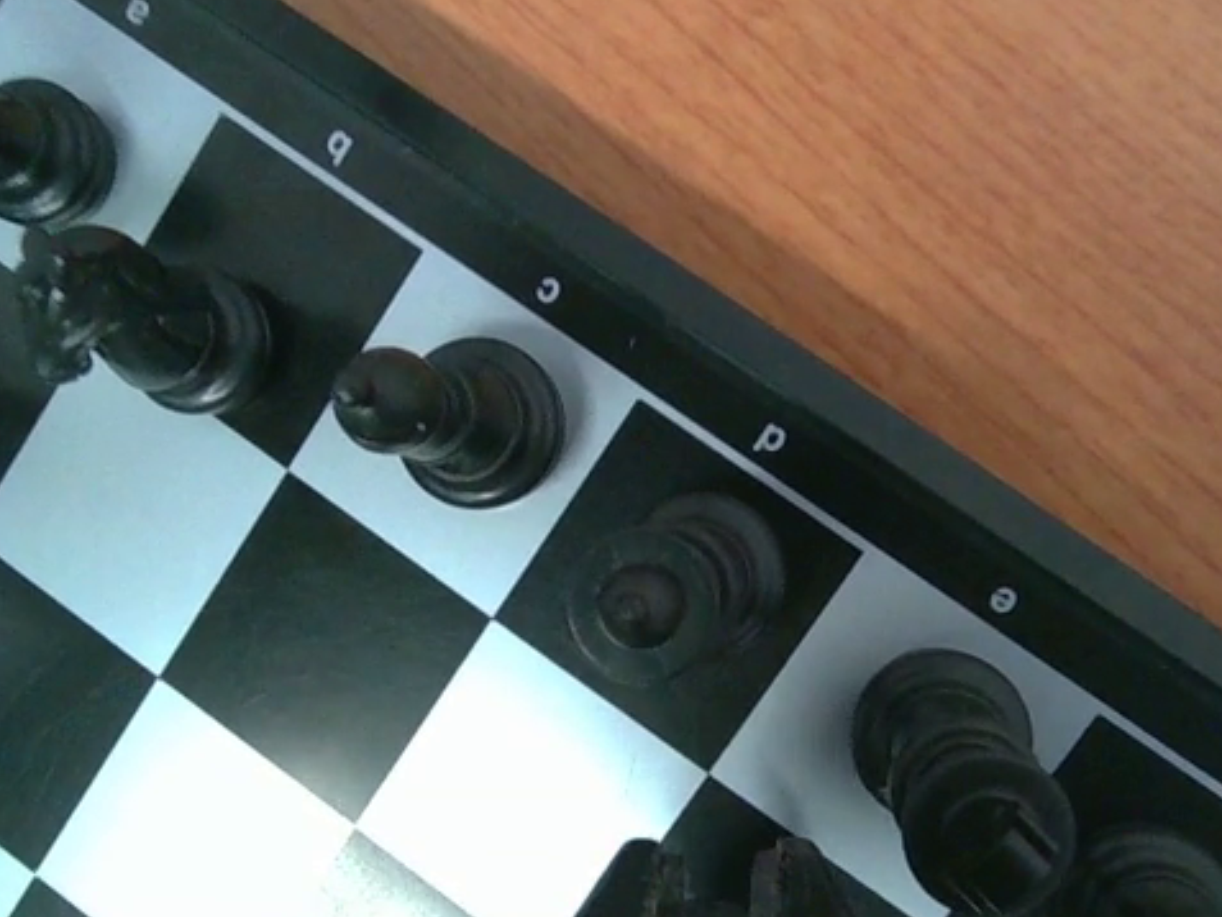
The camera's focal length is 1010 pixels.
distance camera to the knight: 10.5 cm.
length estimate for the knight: 2.8 cm.
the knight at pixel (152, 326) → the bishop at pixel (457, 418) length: 3.7 cm.
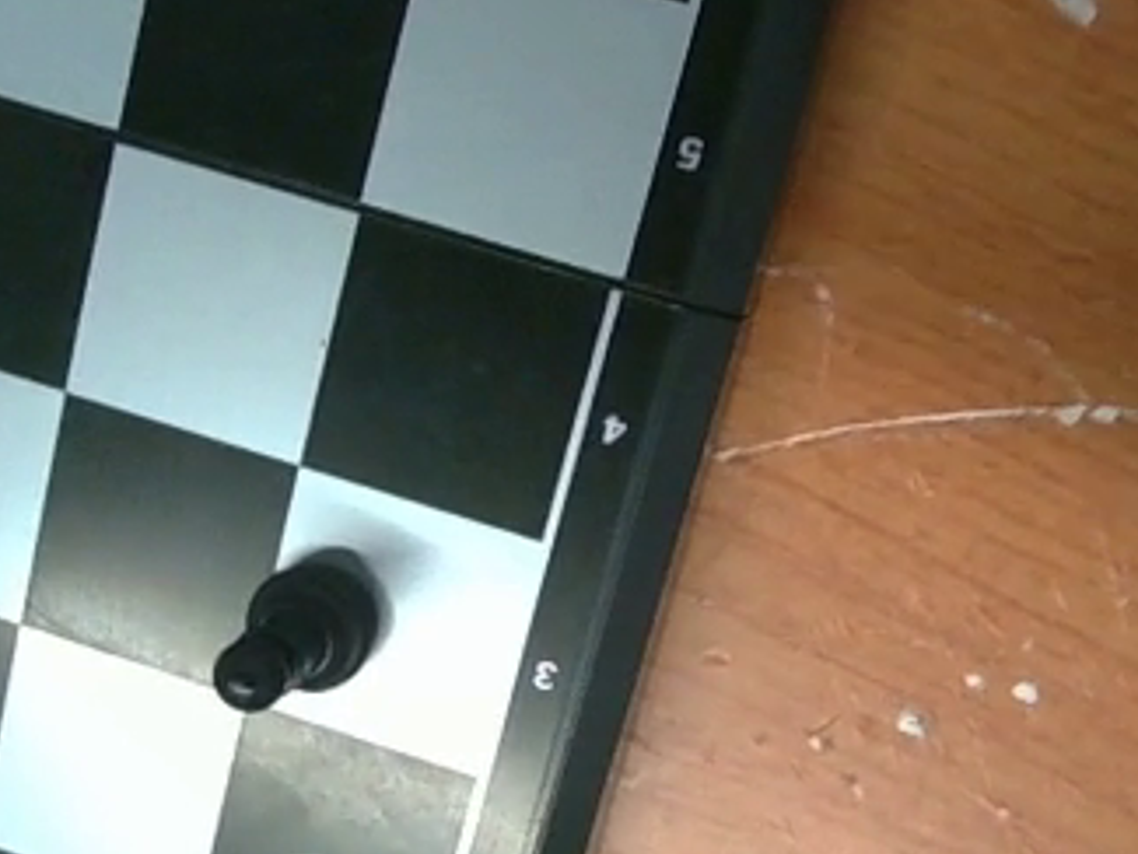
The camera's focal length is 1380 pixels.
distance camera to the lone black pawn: 16.0 cm.
